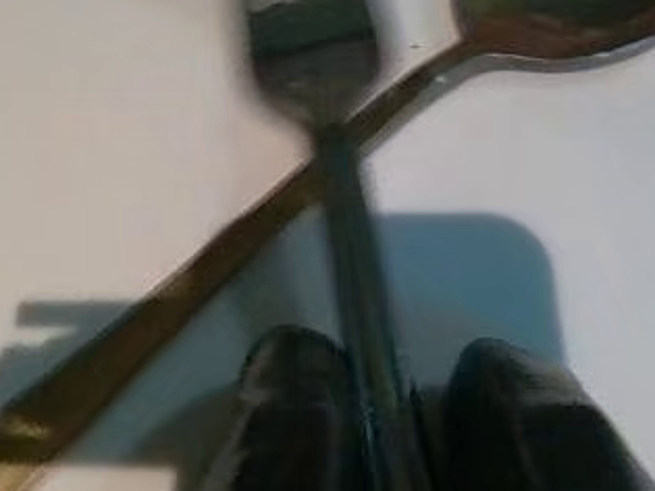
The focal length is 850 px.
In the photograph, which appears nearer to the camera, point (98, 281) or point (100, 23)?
point (98, 281)

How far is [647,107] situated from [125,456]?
8.8 cm

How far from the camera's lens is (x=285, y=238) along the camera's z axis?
4.73 inches

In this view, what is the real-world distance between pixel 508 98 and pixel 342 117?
2.5cm

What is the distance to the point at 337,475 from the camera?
70 mm

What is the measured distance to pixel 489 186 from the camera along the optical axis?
0.120 metres

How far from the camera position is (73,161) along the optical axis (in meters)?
0.136

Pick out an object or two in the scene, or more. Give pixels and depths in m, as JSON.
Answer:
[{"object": "golden spoon", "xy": [283, 202], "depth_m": 0.123}]

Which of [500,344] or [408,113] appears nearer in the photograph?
[500,344]

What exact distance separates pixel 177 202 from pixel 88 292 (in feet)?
0.061

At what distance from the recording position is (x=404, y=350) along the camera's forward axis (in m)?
0.107

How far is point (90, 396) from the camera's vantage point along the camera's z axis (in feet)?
0.367

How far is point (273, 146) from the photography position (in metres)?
0.129

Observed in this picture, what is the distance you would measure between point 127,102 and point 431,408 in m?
0.073

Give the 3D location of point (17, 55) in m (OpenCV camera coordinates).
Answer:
(-0.055, -0.033, 0.152)

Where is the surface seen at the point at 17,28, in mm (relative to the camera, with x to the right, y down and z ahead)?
(-56, -39, 157)

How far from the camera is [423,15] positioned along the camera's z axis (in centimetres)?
13.9

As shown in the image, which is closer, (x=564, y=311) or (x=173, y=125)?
(x=564, y=311)
